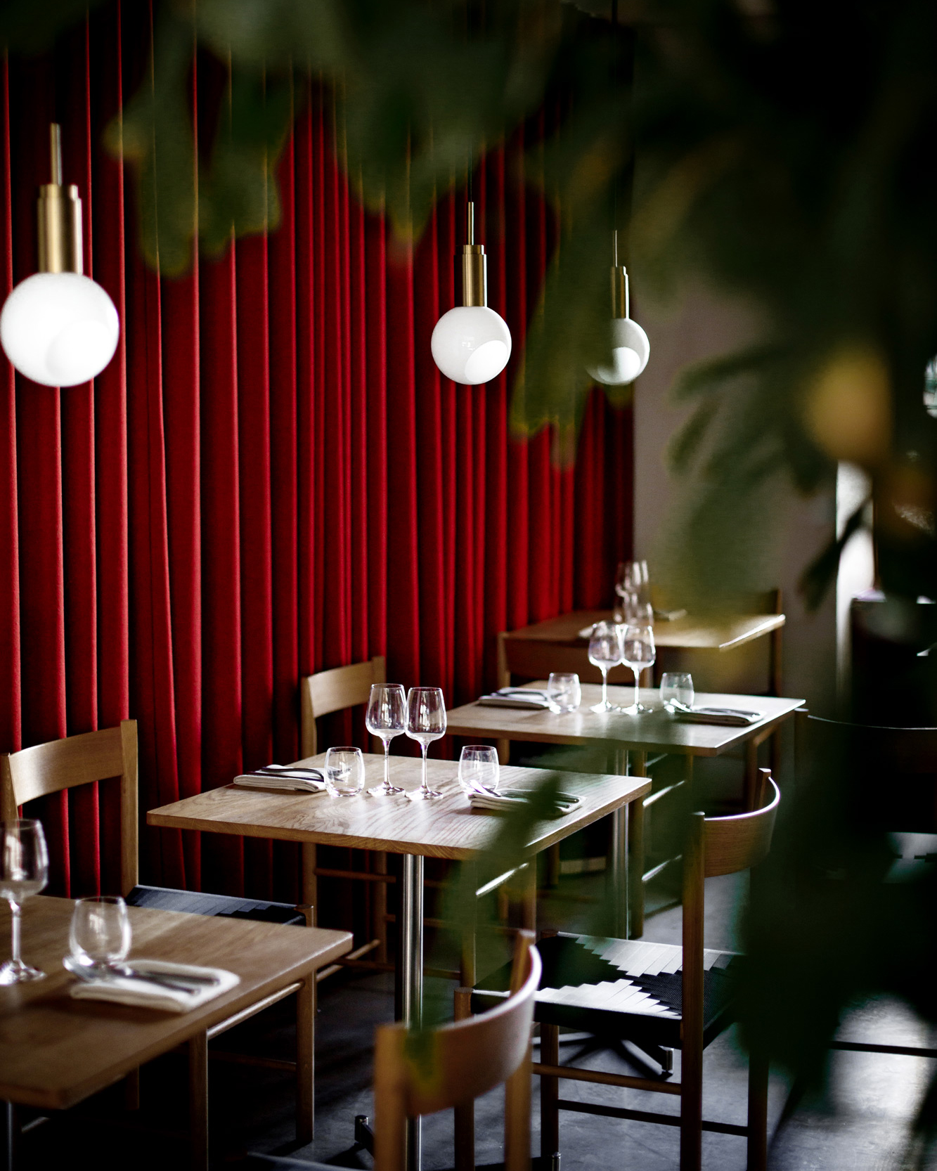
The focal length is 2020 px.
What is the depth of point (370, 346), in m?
5.18
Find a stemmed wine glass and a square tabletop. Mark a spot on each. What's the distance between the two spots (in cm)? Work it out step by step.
Stemmed wine glass: at (386, 722), depth ≈ 402.1 cm
Square tabletop: at (393, 813), depth ≈ 370.9 cm
Offset across the image ≈ 14.6 cm
Depth offset = 402.1 − 370.9 = 31.2 cm
Total distance = √(offset across the image² + depth offset²) = √(14.6² + 31.2²) = 34.4 cm
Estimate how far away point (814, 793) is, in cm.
152.8
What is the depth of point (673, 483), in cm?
151.0
